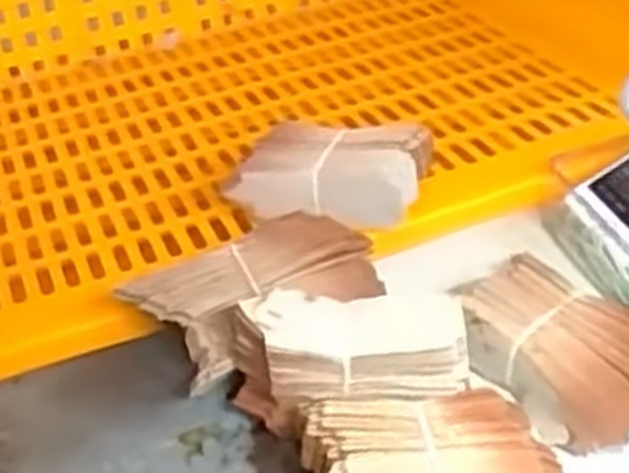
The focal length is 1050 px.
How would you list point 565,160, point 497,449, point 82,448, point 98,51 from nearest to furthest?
point 497,449 → point 82,448 → point 565,160 → point 98,51

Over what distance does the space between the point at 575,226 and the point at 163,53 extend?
42.1 centimetres

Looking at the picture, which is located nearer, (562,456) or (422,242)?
(562,456)

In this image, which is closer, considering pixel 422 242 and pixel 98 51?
pixel 422 242

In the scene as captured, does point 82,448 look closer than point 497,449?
No

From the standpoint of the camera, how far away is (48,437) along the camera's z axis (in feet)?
1.83

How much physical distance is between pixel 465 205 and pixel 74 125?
0.32 m

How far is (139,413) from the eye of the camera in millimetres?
567

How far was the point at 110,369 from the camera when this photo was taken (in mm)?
582

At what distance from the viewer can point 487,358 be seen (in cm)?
56.6

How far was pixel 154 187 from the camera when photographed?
0.71m

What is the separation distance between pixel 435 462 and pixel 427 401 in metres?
0.03

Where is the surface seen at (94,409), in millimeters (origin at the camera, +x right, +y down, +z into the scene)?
(-117, 92, 569)

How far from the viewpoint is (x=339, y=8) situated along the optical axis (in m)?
0.94

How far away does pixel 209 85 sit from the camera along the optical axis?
822 millimetres

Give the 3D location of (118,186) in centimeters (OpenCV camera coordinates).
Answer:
(-13.2, -3.4, 71.0)

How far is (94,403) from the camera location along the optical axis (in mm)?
572

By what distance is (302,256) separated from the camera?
56.3 centimetres

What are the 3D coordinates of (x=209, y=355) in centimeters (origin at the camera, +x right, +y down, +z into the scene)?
(-5.3, 6.1, 54.4)

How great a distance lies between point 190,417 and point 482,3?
1.830 feet

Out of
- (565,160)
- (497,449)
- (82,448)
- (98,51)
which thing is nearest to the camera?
(497,449)

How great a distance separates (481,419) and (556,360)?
0.06 metres

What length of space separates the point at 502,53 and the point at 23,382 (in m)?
0.45
